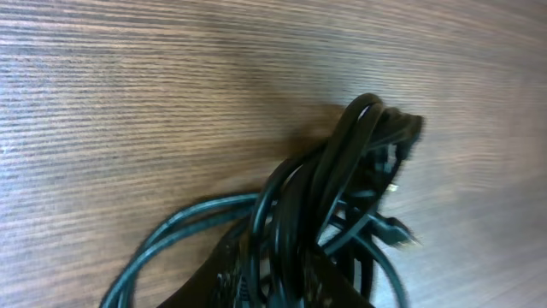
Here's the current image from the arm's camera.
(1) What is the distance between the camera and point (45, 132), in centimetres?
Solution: 10.3 centimetres, roughly.
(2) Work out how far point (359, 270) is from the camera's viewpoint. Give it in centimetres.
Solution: About 13.2 centimetres from the camera.
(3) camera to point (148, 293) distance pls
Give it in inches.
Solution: I'd say 5.1 inches.
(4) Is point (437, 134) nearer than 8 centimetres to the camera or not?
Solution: no
